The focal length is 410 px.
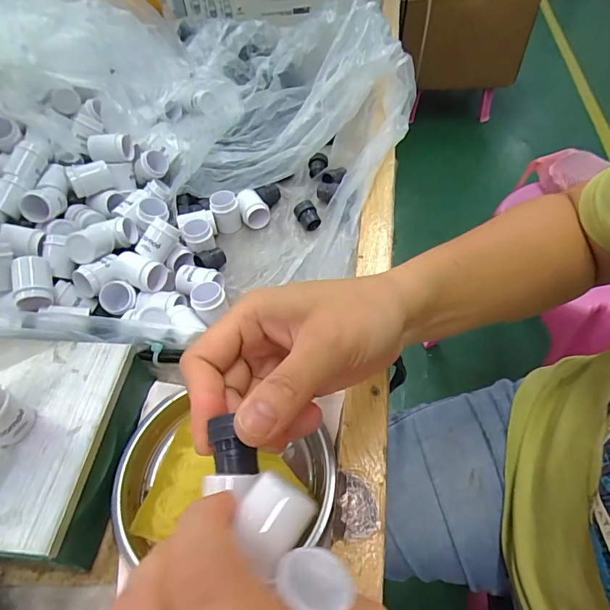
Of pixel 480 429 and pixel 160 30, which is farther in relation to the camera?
pixel 160 30

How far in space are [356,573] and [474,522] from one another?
17.4cm

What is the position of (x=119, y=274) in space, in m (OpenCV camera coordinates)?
(-0.149, -0.025, 0.331)

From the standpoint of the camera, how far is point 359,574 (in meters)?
0.213

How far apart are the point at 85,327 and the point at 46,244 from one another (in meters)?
0.097

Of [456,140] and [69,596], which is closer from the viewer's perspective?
[69,596]

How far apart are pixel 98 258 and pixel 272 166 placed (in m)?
0.182

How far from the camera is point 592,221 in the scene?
0.939ft

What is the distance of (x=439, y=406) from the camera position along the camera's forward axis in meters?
0.410

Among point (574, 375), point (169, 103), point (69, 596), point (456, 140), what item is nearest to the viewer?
point (69, 596)

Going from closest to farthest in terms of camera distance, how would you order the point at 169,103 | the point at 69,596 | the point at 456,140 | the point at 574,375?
the point at 69,596 → the point at 574,375 → the point at 169,103 → the point at 456,140

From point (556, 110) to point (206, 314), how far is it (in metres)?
1.714

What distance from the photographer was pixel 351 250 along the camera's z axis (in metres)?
0.346

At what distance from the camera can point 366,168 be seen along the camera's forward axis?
0.382 m

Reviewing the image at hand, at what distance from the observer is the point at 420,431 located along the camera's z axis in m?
0.383

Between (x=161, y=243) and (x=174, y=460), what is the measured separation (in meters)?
0.174

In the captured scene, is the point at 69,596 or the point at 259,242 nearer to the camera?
the point at 69,596

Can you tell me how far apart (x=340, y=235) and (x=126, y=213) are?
0.634 feet

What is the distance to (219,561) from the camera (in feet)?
0.337

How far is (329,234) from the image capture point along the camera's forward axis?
362 millimetres

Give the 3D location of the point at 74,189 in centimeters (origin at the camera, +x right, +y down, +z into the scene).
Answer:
(-20.8, -10.4, 37.2)

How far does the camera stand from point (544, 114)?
1.518 m

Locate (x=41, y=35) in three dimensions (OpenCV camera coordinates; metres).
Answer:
(-0.225, -0.231, 0.352)
